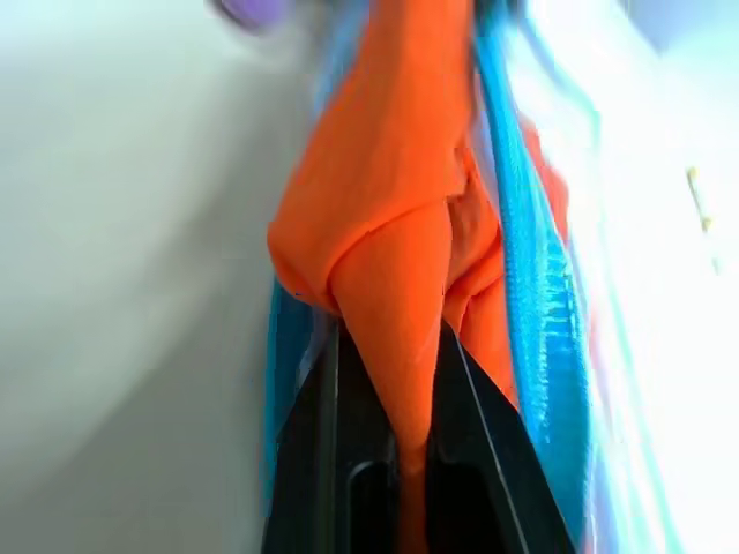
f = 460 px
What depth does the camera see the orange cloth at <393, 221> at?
0.076 m
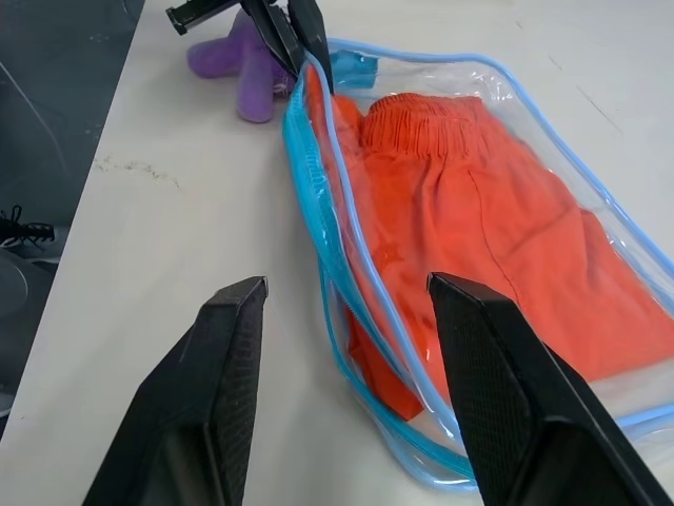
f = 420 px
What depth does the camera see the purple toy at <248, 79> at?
0.276 m
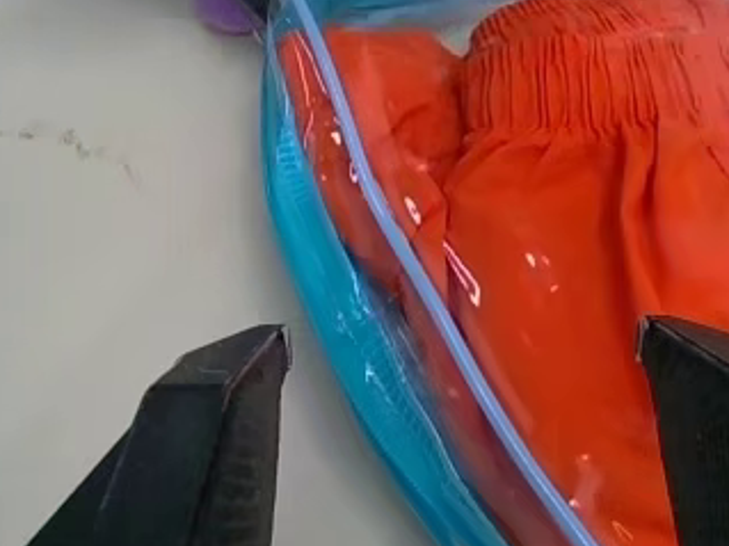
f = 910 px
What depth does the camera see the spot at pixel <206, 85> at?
0.281 m
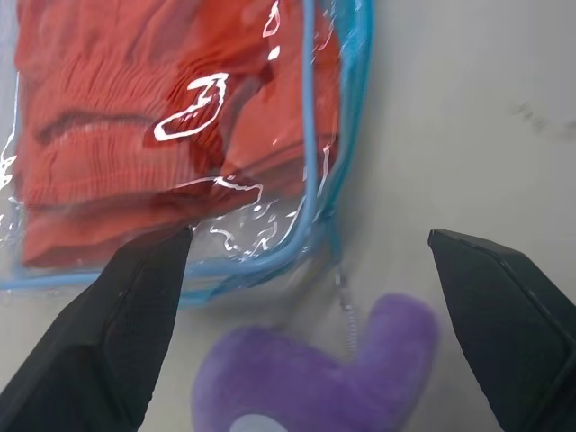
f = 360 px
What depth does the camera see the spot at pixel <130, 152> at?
0.149 m
